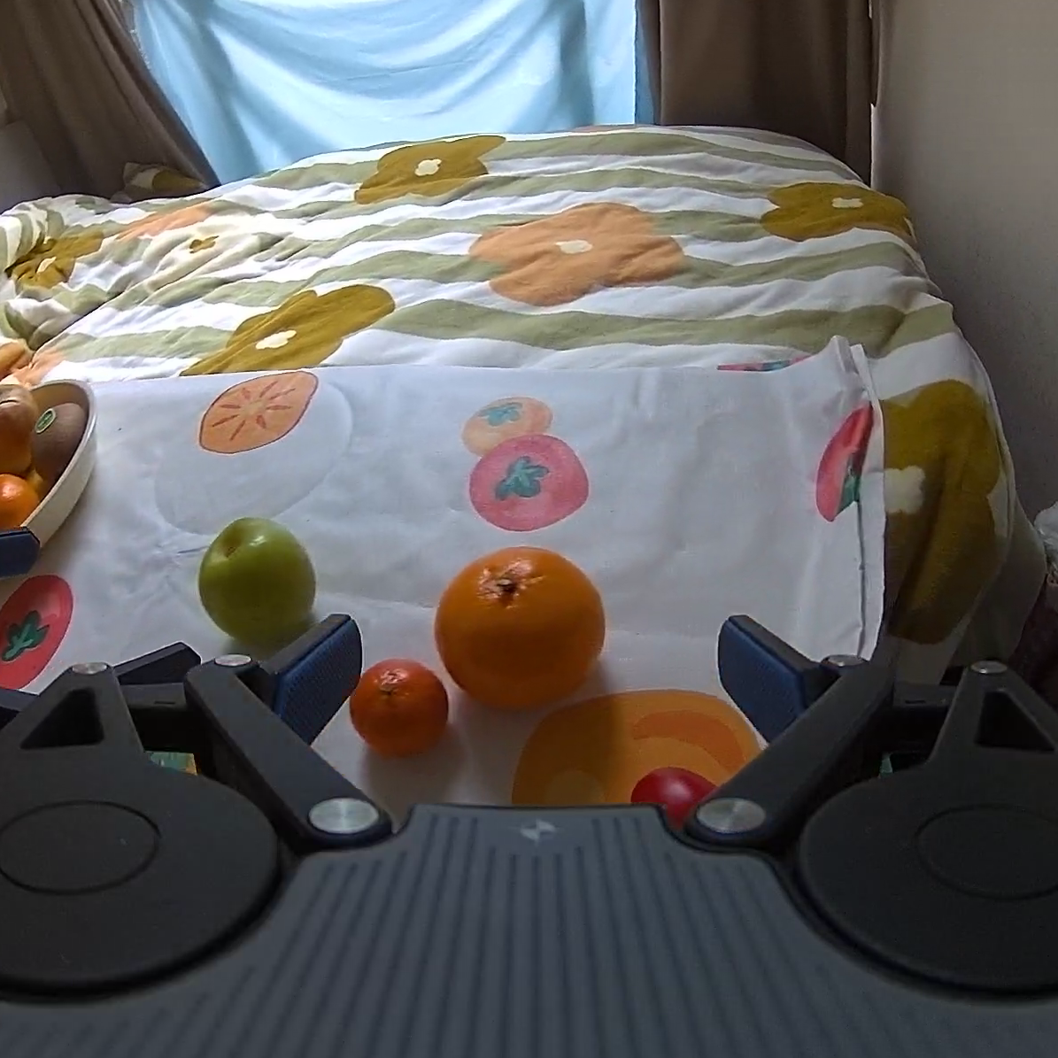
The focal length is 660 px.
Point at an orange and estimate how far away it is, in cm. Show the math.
Position in the image: (518, 625)
Endpoints: (442, 658), (600, 598)
Apparent size = √((600 − 442)² + (658 − 598)²) = 169 px
Physical size ≈ 6.1 cm
Distance = focal length × physical size / apparent size = 660 × 6.1 / 169 = 23.8 cm
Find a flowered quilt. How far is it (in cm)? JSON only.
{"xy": [597, 245], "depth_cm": 85.8}
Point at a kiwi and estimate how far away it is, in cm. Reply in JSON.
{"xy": [56, 437], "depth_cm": 34.8}
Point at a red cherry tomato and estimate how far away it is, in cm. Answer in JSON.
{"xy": [675, 789], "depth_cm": 19.1}
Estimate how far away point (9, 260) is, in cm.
97.7
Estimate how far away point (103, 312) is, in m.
1.010
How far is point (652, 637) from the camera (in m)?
0.256
